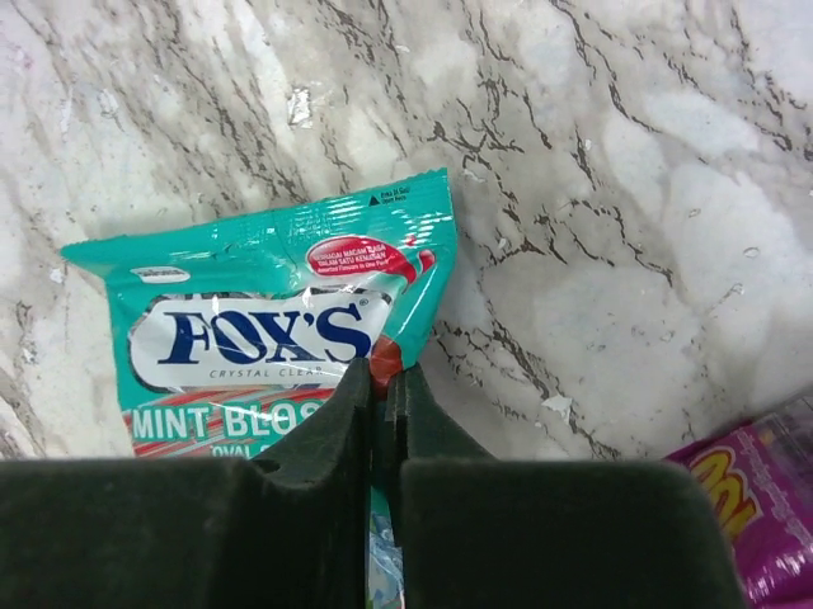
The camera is 5.8 in above the work surface.
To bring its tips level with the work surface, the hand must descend 0.8 in.
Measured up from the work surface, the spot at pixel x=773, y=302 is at 0.0 in.
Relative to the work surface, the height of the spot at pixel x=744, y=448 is 0.7 in.
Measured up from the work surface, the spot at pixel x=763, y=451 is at 0.9 in.
